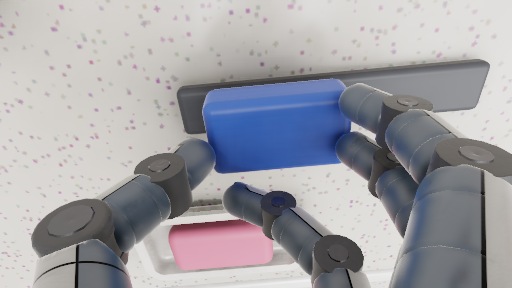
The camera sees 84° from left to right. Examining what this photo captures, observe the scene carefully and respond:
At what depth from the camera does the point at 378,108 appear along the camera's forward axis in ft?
0.34

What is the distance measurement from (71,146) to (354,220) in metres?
0.22

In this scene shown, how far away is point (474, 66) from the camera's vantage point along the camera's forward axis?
0.526ft

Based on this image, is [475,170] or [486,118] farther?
[486,118]

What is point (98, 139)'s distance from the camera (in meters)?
0.19

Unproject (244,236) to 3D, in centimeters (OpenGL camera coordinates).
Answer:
(-0.8, -6.7, -20.7)

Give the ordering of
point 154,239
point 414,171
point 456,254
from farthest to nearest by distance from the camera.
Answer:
point 154,239 > point 414,171 > point 456,254

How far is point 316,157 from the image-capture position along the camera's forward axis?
5.58 inches

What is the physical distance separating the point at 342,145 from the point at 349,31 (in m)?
0.07

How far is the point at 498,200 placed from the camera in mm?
57

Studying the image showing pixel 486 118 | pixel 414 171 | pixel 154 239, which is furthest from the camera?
pixel 154 239

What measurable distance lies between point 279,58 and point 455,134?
0.349ft

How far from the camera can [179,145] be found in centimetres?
12.6

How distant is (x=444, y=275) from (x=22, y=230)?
0.941 feet

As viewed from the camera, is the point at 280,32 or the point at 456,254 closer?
the point at 456,254

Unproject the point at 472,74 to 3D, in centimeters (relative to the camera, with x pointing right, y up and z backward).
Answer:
(12.2, 3.9, -16.2)

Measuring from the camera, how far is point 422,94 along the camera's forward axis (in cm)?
16.7

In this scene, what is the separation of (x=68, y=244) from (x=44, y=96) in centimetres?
13.2

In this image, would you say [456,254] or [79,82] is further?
[79,82]

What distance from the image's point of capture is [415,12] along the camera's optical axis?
0.509ft

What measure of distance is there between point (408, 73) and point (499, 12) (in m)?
0.06

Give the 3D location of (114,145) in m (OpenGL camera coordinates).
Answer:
(-0.094, -0.001, -0.191)

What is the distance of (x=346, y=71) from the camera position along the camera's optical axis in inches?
6.52
